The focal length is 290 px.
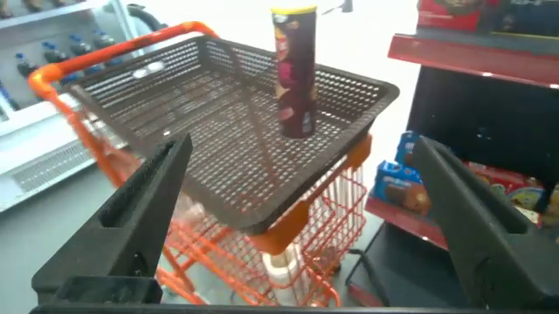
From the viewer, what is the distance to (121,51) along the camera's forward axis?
0.587 metres

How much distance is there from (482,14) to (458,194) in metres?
0.526

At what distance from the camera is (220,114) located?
0.564 metres

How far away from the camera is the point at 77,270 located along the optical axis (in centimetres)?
6.7

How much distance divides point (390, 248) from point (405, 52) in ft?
2.504

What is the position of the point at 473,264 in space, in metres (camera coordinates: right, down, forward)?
(0.060, 0.032, 0.088)

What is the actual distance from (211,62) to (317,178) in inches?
17.83

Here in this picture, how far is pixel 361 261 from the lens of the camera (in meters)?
1.014

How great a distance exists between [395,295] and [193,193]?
86.6 cm

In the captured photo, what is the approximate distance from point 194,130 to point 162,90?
0.172 m

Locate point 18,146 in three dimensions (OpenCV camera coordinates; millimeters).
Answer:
(-992, -52, 1106)

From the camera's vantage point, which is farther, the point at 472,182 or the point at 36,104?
the point at 36,104

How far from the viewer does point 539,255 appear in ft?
0.241

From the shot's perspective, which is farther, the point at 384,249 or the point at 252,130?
the point at 384,249

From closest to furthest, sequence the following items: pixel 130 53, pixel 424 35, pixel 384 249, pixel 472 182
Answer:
pixel 472 182, pixel 424 35, pixel 130 53, pixel 384 249

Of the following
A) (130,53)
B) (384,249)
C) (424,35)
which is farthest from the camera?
(384,249)

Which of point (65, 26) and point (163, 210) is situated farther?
point (65, 26)

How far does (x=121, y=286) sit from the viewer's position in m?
0.066

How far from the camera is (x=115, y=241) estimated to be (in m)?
0.075

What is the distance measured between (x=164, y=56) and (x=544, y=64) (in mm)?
662

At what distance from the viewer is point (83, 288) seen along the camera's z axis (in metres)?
0.063

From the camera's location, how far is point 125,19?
4.061 ft

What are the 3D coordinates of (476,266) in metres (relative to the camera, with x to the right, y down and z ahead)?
(0.060, 0.032, 0.087)
